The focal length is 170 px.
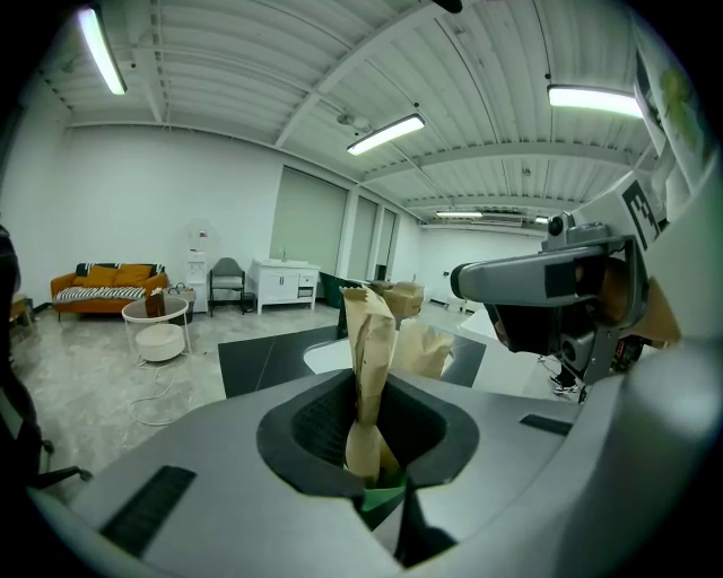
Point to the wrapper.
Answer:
(367, 339)

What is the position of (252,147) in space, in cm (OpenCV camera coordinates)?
(-202.8, -259.8, 226.7)

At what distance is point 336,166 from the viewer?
10.631ft

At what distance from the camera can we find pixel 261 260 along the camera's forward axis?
285.9cm

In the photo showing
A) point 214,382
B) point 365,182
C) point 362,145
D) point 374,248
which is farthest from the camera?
point 374,248

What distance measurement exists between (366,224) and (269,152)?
9.751ft

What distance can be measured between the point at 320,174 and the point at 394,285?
10.555ft

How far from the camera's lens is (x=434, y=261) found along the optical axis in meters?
5.956

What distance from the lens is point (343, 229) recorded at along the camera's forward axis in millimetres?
4151

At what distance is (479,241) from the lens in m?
4.871

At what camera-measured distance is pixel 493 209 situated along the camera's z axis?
13.290 feet

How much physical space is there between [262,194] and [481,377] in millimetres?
4205

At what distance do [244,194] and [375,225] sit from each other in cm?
345.9

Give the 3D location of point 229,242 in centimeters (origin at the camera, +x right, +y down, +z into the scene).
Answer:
(-231.8, -80.9, 248.2)

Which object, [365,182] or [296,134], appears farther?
[365,182]

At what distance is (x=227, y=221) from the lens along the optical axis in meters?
2.376

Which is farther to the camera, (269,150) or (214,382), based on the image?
(269,150)

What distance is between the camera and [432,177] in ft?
11.011
